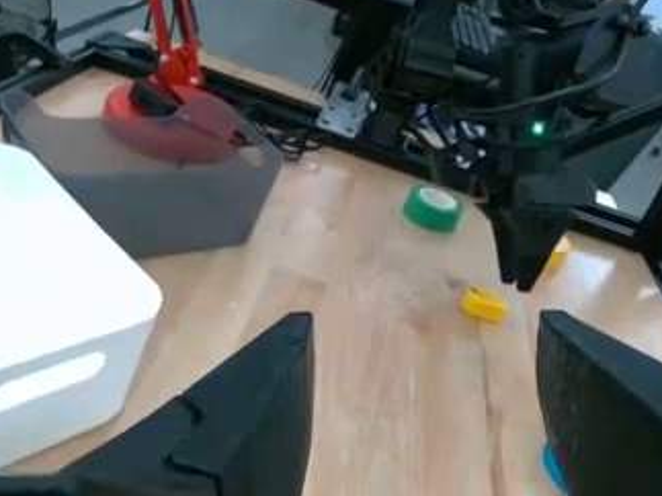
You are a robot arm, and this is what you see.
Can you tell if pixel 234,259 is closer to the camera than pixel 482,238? yes
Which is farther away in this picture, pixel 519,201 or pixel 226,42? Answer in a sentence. I'd go with pixel 226,42.
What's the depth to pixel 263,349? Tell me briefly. Roughly 0.090m from the viewpoint.
